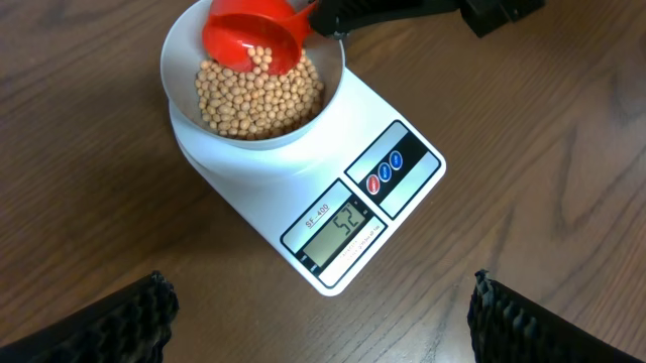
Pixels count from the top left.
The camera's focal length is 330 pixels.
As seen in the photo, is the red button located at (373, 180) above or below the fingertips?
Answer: Above
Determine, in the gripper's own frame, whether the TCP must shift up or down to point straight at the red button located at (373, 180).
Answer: Down
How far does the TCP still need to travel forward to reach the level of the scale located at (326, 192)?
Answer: 15.7 cm
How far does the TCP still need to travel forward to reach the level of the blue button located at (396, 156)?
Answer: 18.4 cm
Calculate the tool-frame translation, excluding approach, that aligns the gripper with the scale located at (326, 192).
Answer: Right 0.1 cm; down 4.9 cm
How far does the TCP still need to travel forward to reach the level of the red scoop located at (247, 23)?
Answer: 15.6 cm
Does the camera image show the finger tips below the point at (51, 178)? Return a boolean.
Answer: True
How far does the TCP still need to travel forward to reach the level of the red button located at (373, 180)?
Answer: 16.9 cm
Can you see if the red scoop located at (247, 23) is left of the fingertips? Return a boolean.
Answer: True
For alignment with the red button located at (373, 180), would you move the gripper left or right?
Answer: Right
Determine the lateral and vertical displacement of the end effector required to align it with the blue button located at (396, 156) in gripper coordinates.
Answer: Right 5.8 cm; down 3.0 cm
